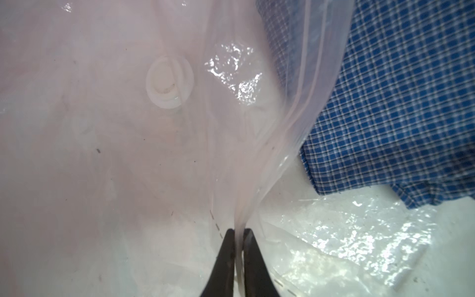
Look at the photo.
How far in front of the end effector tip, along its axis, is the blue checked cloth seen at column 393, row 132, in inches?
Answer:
1.4 in
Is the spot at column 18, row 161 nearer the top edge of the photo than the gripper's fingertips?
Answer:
yes
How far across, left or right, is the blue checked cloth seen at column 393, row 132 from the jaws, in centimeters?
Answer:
right: 9.9 cm
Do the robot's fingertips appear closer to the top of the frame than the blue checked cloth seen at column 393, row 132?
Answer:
no
